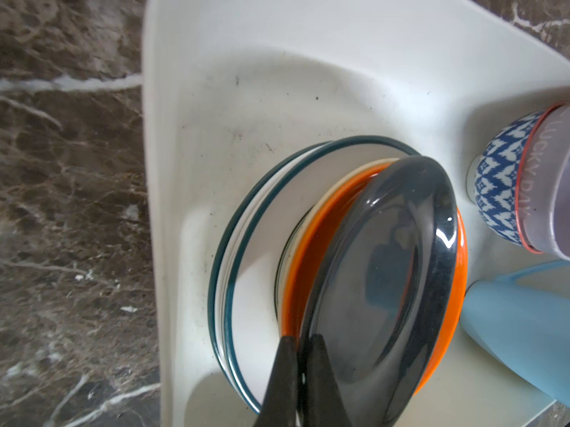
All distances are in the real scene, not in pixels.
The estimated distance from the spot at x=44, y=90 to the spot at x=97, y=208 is 5.2 centimeters.
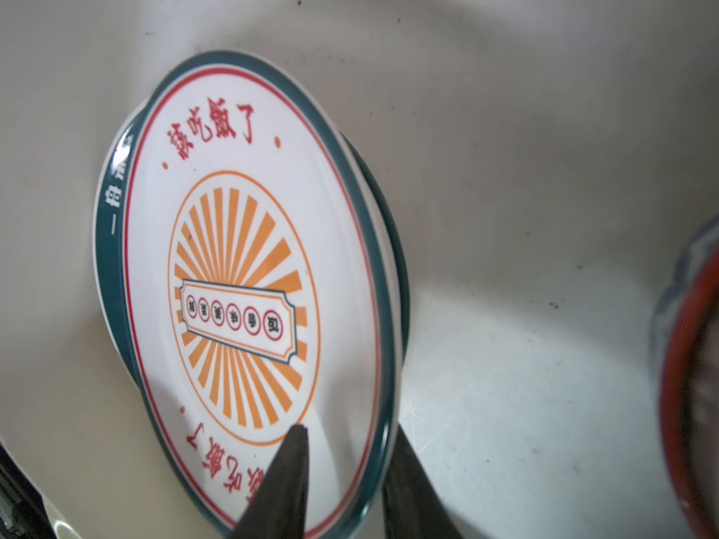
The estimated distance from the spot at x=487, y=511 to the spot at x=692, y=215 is 12.9 centimeters.
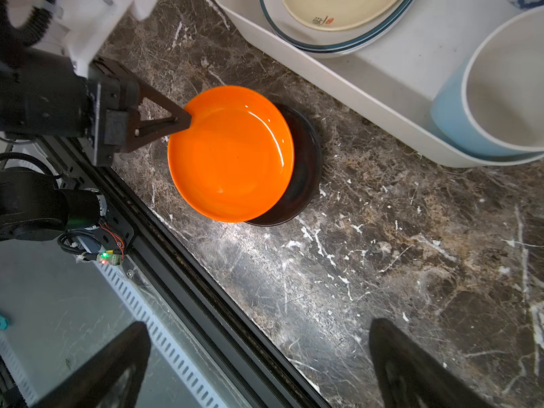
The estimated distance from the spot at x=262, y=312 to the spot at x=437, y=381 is 27.7 centimeters.
